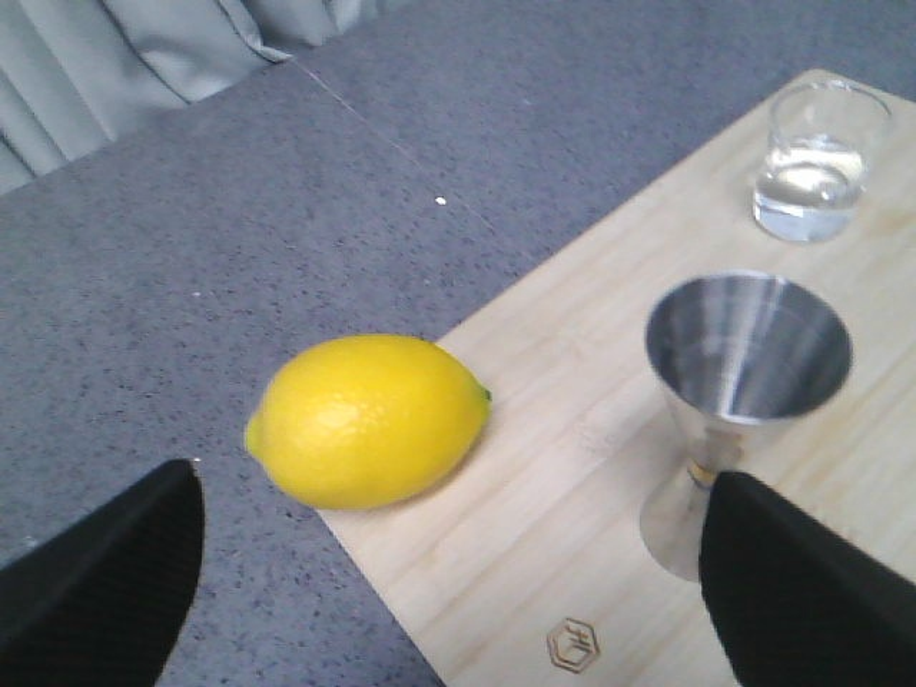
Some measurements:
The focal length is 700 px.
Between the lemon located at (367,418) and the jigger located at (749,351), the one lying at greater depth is the lemon.
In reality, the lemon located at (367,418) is 3.0 in wide.
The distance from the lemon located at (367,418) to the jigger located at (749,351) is 4.9 in.
